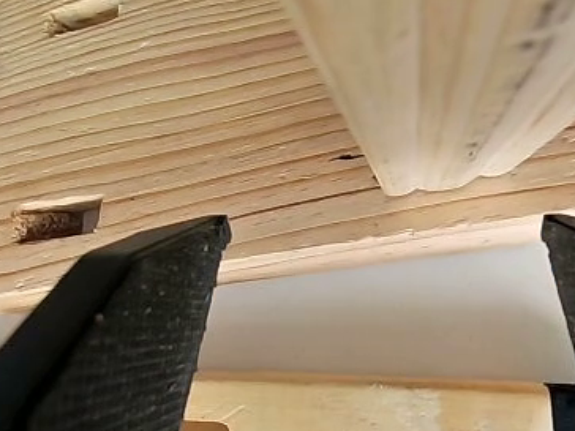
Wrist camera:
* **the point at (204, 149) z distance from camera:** 0.161 m
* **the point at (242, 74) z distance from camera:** 0.163 m
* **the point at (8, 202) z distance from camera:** 0.191 m
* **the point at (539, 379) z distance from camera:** 0.125 m
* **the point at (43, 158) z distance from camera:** 0.190 m
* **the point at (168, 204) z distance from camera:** 0.162 m
